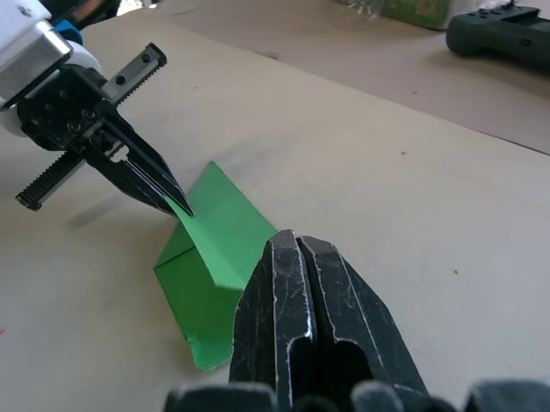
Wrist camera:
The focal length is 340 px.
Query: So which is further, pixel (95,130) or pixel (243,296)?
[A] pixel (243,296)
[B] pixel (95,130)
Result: B
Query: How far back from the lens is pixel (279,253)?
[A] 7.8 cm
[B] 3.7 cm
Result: A
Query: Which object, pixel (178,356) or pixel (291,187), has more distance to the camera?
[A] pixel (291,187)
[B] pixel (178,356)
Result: A
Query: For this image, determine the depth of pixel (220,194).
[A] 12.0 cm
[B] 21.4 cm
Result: B
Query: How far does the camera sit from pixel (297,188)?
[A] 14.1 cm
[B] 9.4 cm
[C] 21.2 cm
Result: C
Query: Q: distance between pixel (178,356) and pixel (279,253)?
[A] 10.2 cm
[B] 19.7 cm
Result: A
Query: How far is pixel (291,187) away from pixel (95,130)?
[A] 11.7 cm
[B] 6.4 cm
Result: A
